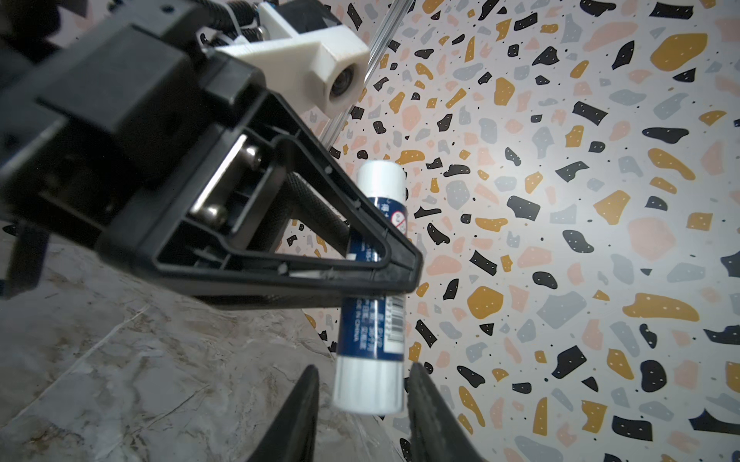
Q1. What's nearer the camera in this picture, the surface at [132, 205] or the surface at [358, 197]?
A1. The surface at [132, 205].

Q2. Please identify which of the surface at [557, 320] and the surface at [434, 126] is nearest the camera.
A2. The surface at [557, 320].

Q3. At what distance from the camera does the surface at [629, 304] appear?
A3. 40.3 centimeters.

Q4. How far away from the viewer does the surface at [604, 209] sit?
A4. 44.2 centimeters.

Q5. Is it more than 5.1 centimeters from the camera to the surface at [261, 109]?
A5. Yes.

Q6. Straight-line distance, the surface at [629, 304] to the surface at [261, 109]?
A6. 56.7 centimeters.

